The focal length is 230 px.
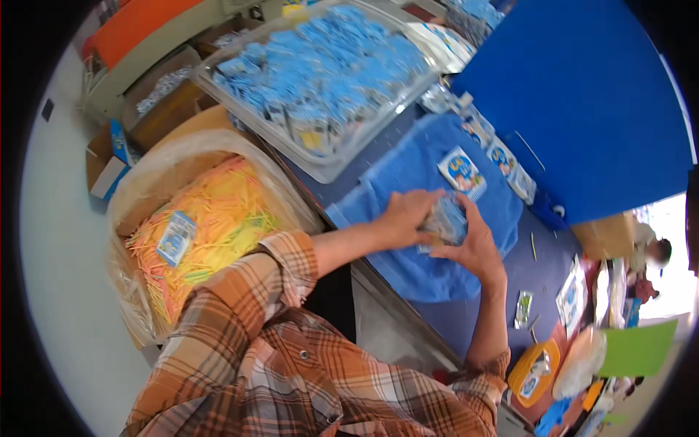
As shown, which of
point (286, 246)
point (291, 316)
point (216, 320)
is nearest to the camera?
point (216, 320)

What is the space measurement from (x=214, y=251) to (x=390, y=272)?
34.5cm

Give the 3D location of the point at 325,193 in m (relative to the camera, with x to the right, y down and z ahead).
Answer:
(-0.067, -0.048, 0.390)

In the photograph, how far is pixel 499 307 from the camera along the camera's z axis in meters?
0.292

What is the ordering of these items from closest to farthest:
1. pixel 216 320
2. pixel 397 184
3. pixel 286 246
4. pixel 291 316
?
pixel 216 320 → pixel 286 246 → pixel 291 316 → pixel 397 184

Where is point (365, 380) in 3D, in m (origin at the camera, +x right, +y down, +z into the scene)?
(0.002, 0.202, 0.233)

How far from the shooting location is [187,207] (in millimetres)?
366

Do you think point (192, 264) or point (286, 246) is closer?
point (286, 246)

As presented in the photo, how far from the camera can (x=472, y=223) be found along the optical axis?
322 millimetres

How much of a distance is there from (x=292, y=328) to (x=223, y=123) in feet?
1.200

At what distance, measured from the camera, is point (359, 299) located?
95.2 centimetres

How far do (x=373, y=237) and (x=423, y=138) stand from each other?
0.856 feet

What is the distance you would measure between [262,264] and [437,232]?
275mm

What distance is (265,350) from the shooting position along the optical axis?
0.192 metres

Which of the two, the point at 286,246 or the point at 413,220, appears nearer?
the point at 286,246

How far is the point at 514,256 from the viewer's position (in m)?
0.486

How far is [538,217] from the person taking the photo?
0.507 m

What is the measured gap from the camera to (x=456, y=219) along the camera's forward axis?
0.332 metres

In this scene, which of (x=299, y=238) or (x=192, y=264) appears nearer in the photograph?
(x=299, y=238)

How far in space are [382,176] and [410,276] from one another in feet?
0.639

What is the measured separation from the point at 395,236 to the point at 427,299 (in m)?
0.147

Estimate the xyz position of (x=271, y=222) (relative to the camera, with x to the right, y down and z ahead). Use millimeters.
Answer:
(-179, 3, 410)

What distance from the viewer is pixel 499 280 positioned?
11.73 inches
